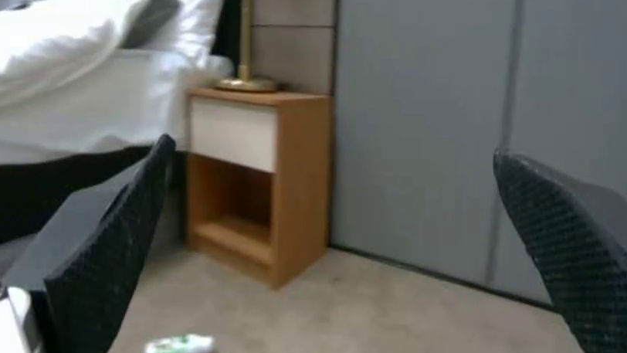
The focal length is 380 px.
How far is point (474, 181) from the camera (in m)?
1.14
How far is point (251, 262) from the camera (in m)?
1.18
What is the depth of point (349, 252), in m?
1.36
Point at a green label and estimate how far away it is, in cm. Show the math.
Position in the image: (178, 351)
Edge pixels: (153, 351), (186, 347)
Apparent size = sqrt((186 - 153)^2 + (351 - 347)^2) = 33 px
Real size ≈ 6.5 cm
Distance = focal length * real size / apparent size = 380 * 6.5 / 33 = 74.8 cm
